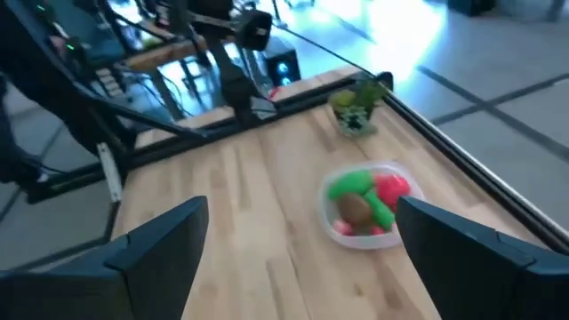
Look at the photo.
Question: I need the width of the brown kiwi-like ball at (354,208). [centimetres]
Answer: 4.9

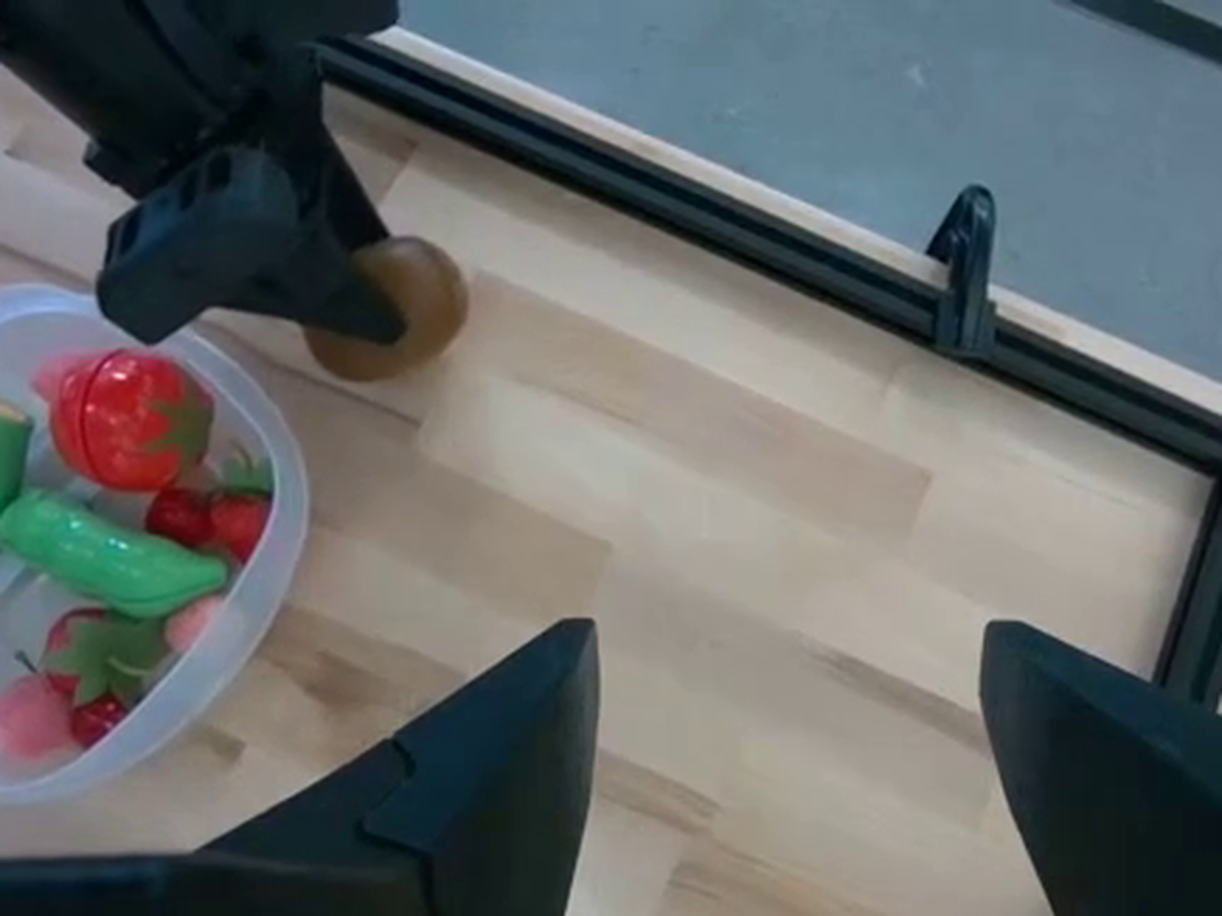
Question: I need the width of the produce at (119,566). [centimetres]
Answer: 2.5

